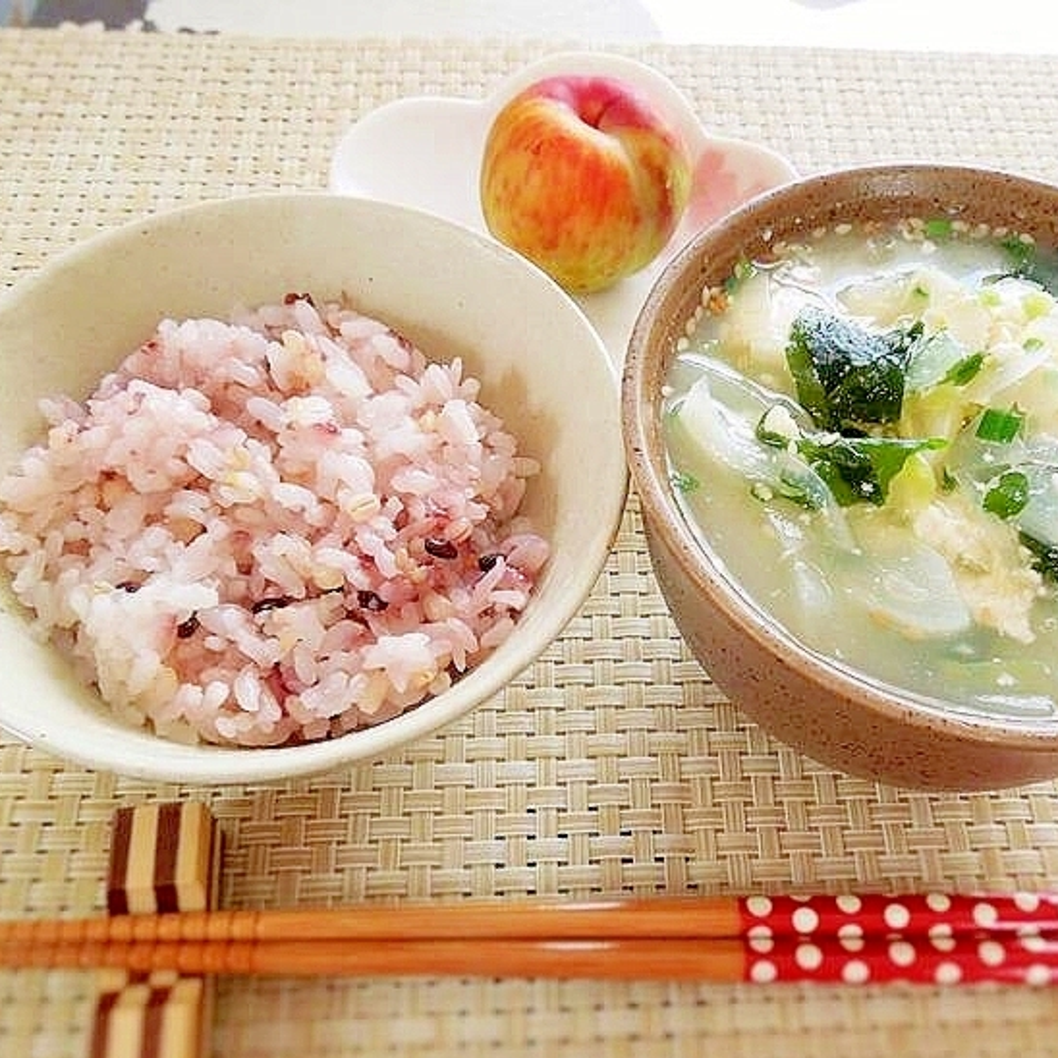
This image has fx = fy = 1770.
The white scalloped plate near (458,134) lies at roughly 0.41 metres from the camera.
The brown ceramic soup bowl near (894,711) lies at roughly 0.28 metres from the camera.
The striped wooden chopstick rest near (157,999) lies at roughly 0.28 metres from the camera.
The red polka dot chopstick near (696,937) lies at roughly 0.29 metres from the camera.
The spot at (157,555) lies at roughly 0.31 metres from the camera.
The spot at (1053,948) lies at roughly 0.29 metres from the camera.
